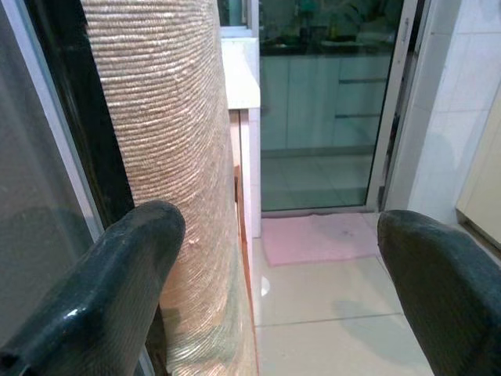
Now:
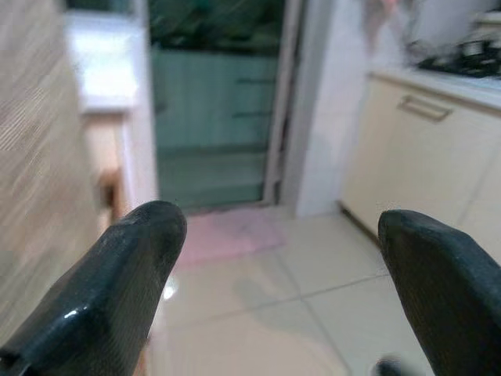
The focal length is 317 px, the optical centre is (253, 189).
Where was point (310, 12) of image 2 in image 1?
[430, 0]
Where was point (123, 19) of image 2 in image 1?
[238, 28]
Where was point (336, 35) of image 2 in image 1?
[463, 21]
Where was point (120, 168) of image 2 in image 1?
[239, 166]
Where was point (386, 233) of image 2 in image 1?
on the gripper
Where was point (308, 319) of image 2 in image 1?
hidden
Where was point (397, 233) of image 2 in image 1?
on the gripper
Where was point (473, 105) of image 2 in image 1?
out of view
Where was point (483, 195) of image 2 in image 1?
out of view
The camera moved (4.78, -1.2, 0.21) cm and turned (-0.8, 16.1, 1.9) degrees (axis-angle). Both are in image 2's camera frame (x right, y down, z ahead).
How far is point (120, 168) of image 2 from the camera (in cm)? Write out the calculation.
Match in image 1: (239, 166)
Lens distortion: small
Without the rotation = (239, 166) rotated by (0.8, -16.1, -1.9) degrees = (145, 162)
Shift in x = 145 - 120 = 25 px
Pixels from centre = 145 - 253 = -108 px
Depth = (focal length * move right - pixels from centre * move ahead) / shift = (317 * 4.78 - (-108) * 0.21) / 25 = (1515.26 - (-22.68)) / 25 = 1537.94 / 25 = 61.5 cm
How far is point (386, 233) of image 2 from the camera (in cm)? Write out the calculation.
Match in image 1: it moves with the camera, so can't triangulate
Estimated depth ≈ 9.7 cm
